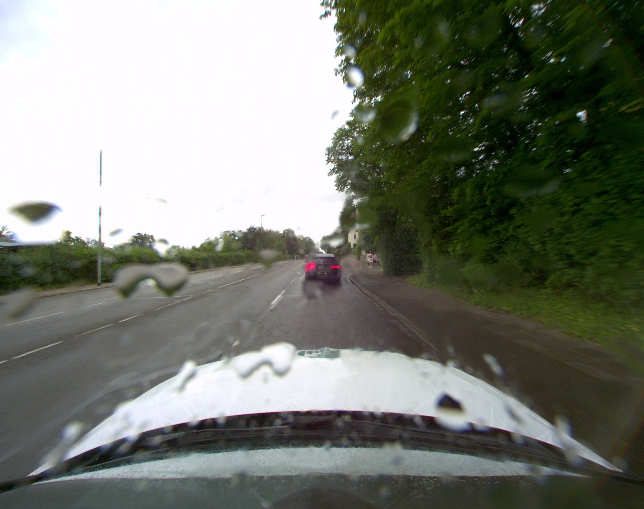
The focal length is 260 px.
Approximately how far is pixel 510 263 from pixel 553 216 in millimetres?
2036

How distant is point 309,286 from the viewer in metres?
12.4

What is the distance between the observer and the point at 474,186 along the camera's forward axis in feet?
18.8

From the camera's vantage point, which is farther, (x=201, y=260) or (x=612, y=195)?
(x=201, y=260)

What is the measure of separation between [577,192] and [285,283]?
1180 cm

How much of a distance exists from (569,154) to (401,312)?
4.13 m

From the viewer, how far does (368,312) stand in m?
6.93

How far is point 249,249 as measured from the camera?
55.1m

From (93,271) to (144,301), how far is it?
14.2m

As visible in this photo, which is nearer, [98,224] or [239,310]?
[239,310]

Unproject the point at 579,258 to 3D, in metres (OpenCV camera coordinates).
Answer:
(3.86, 0.06, 4.07)

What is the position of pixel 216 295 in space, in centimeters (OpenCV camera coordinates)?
(-405, 155, 998)

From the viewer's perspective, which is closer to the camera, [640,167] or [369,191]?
[640,167]

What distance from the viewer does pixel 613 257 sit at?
349 centimetres

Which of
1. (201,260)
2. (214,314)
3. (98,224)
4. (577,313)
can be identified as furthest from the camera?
(201,260)

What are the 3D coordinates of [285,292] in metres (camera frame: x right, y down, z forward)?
(-1.48, 1.48, 10.52)

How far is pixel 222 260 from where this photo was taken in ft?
137

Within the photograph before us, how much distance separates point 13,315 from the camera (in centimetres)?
807

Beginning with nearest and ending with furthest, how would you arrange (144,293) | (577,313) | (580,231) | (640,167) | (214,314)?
(640,167) < (580,231) < (577,313) < (214,314) < (144,293)

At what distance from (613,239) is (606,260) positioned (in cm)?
33

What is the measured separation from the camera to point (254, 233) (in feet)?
183

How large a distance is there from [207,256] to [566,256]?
38764 mm

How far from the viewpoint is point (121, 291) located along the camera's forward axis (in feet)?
46.5
